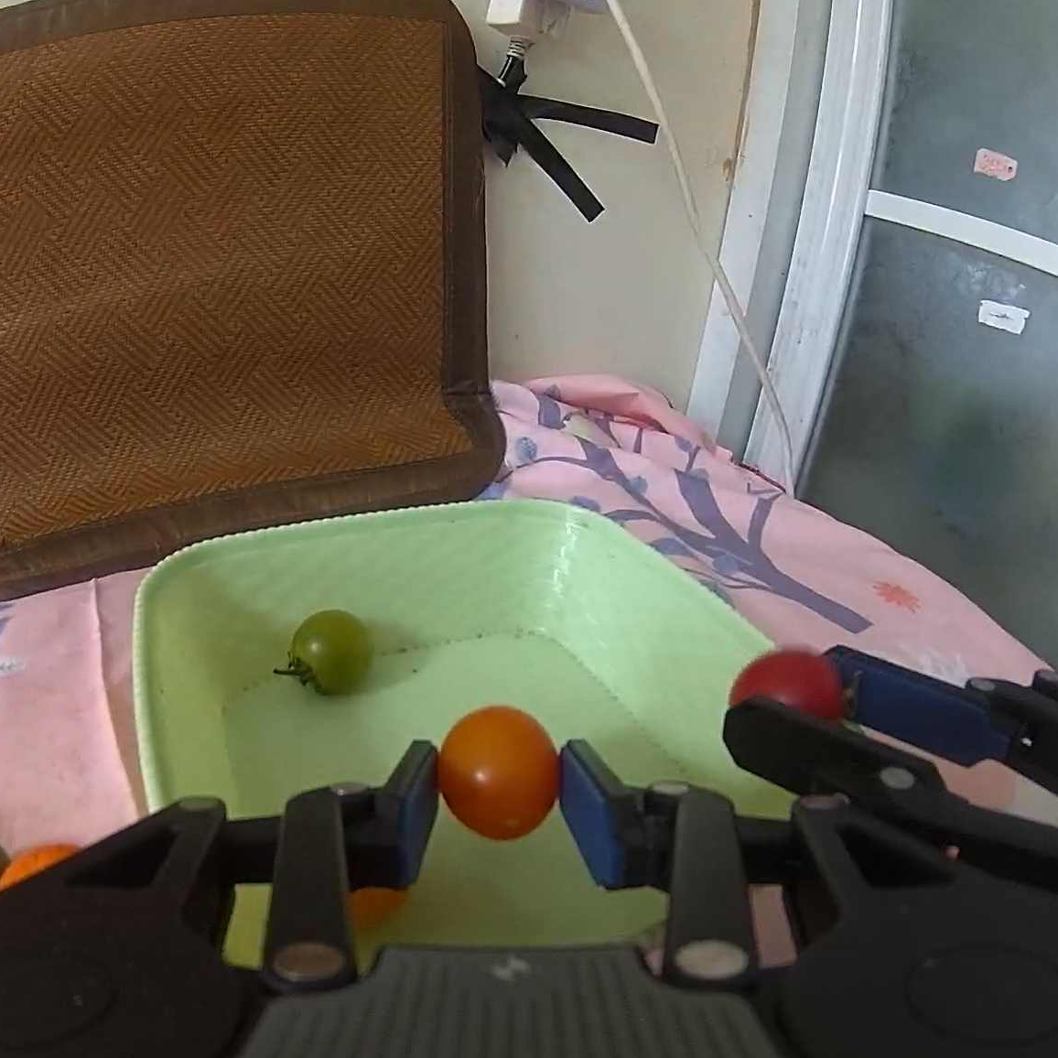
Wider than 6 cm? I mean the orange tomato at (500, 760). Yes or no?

no

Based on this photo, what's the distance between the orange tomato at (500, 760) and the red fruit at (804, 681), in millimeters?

around 72 mm

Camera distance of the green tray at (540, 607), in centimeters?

around 26.0 cm

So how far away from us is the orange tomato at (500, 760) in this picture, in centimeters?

around 13.5 cm

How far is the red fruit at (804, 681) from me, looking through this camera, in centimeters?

around 14.6 cm

